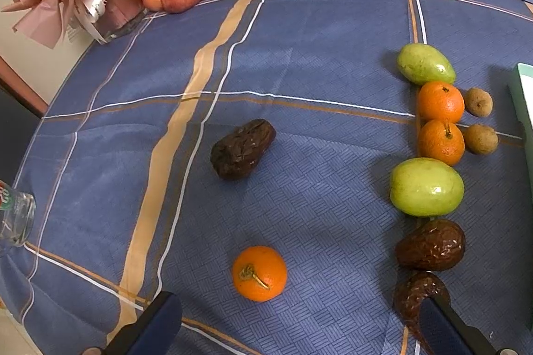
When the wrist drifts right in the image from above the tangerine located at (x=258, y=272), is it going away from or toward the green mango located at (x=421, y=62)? toward
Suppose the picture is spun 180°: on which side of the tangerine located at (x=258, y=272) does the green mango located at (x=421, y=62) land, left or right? left
